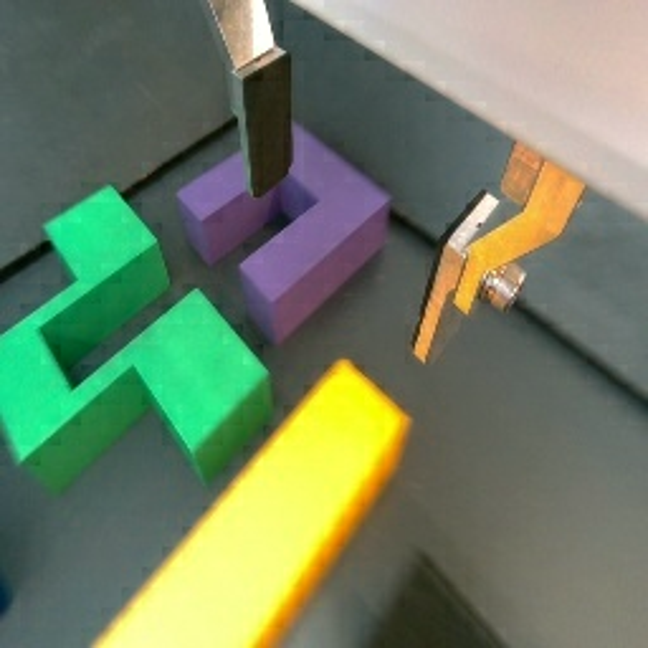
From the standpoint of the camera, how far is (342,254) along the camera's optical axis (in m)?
0.245

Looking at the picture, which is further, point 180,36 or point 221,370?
point 180,36

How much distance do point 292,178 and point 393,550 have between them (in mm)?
183

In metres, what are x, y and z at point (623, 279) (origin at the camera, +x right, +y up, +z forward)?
(0.173, 0.020, 0.220)

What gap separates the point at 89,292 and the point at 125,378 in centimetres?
5.2

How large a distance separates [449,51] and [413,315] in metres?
0.190

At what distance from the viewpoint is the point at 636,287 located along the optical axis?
21.7cm

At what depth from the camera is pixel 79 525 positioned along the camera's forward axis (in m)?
0.186

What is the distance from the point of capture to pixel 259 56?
0.147 meters

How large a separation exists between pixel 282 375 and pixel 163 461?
0.071 meters

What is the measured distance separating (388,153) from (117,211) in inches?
7.37

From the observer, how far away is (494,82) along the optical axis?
6.3 centimetres

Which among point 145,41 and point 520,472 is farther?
point 145,41

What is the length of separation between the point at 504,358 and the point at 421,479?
0.082m

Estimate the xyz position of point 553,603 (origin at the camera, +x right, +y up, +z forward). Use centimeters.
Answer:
(10.4, -9.1, 17.2)

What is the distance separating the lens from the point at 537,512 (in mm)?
191

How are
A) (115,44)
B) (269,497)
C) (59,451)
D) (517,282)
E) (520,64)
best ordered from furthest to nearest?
(115,44) > (59,451) > (269,497) > (517,282) > (520,64)

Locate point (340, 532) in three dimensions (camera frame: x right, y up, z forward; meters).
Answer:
(0.010, -0.065, 0.167)

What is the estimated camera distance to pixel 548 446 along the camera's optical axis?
0.681ft

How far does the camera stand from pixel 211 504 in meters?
0.192

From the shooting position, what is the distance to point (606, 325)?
22.4 centimetres

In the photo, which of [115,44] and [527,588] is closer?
[527,588]

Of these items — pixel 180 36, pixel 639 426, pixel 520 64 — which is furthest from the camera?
pixel 180 36
